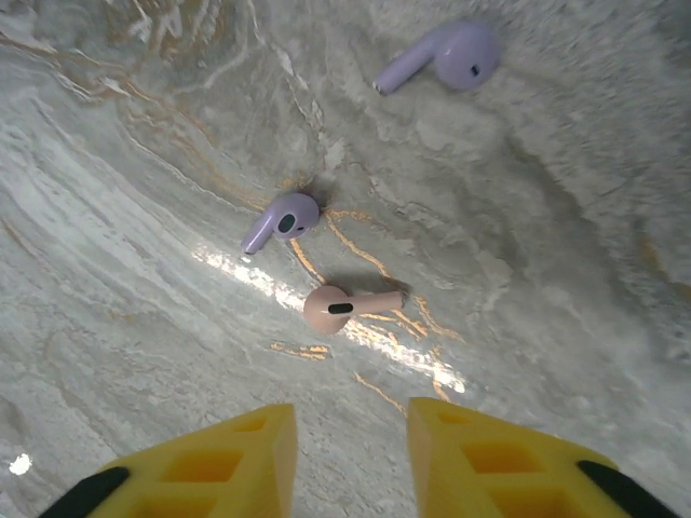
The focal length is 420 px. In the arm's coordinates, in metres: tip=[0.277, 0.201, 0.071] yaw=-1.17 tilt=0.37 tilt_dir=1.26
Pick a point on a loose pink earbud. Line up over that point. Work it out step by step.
Loose pink earbud: pixel (343, 308)
Spot straight below the gripper: (394, 331)
Gap right in the image ≈ -0.014 m
Gap up in the image ≈ 0.011 m
Image right, in the arm's axes = (cos(yaw), sin(yaw)) = (cos(-1.17), sin(-1.17)) = (0.390, -0.921)
Image up, in the arm's axes = (-sin(yaw), cos(yaw)) = (0.921, 0.390)
Move = gap right × image right + gap up × image up = -0.014 × (0.390, -0.921) + 0.011 × (0.921, 0.390) = (0.005, 0.017) m
Target = tip + move = (0.277, 0.201) + (0.005, 0.017) = (0.282, 0.218) m
Distance to move = √(0.005² + 0.017²) = 0.018 m
Lined up before the move (within 0.02 m)? 0.018 < 0.02, so yes
